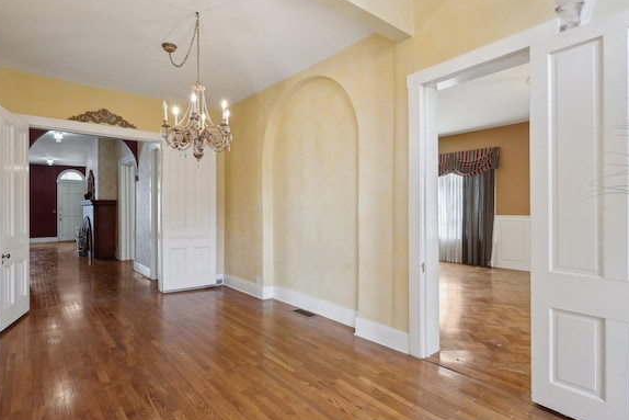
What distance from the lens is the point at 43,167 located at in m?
12.5

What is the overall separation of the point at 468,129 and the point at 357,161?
4956mm

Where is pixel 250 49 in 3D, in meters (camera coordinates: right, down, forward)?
(-0.71, -1.77, 3.69)

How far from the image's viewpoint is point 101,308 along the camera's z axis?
4221 millimetres

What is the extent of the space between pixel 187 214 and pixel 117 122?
5.47 feet

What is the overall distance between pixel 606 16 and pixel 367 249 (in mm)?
2338

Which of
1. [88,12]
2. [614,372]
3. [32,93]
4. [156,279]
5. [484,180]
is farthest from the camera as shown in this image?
[484,180]

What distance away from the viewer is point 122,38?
3359mm

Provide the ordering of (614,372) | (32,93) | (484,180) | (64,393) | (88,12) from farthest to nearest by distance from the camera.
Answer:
(484,180) > (32,93) > (88,12) > (64,393) > (614,372)

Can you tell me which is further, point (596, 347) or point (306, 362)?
point (306, 362)

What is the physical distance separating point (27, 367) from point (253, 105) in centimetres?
402

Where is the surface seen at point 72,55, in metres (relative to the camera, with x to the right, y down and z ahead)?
(-2.71, -1.73, 3.66)

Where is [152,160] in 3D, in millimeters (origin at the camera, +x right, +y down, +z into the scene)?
(-2953, -901, 6022)

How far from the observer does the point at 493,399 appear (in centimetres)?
230

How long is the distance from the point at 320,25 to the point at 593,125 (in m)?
2.35

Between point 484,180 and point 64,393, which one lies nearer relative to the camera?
point 64,393

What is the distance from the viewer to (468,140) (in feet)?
25.2

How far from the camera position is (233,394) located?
232 cm

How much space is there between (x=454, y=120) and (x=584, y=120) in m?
4.93

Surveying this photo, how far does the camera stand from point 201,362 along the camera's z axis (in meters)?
2.80

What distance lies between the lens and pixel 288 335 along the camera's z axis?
135 inches

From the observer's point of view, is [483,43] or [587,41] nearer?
[587,41]

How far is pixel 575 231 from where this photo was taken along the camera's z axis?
6.71 ft
